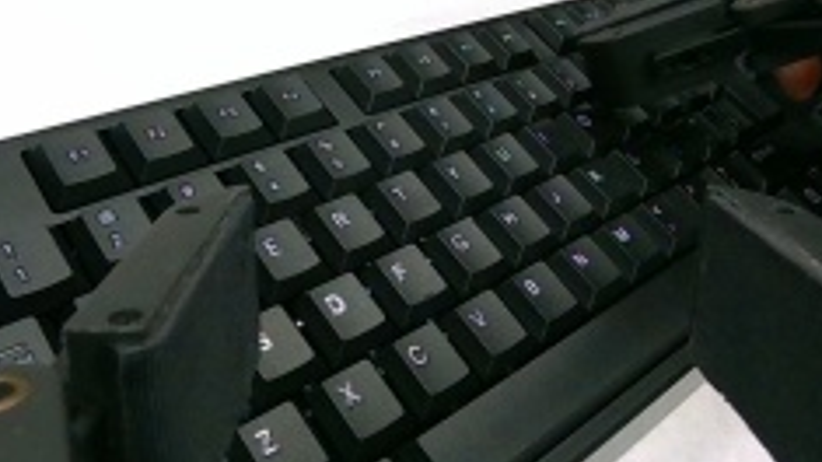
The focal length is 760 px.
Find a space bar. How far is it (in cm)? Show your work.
Position in the image: (463, 456)
Edge pixels: (542, 355), (586, 418)
Span in pixels = √((586 − 542)² + (418 − 355)²) = 77 px
True span ≈ 1.7 cm
Distance from the camera = focal length × true span / span in pixels = 760 × 1.7 / 77 = 16.8 cm
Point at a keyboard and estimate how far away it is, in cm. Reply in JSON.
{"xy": [473, 243], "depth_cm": 18.9}
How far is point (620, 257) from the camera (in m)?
0.20
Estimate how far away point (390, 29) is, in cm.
27.7
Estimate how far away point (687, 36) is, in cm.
21.5
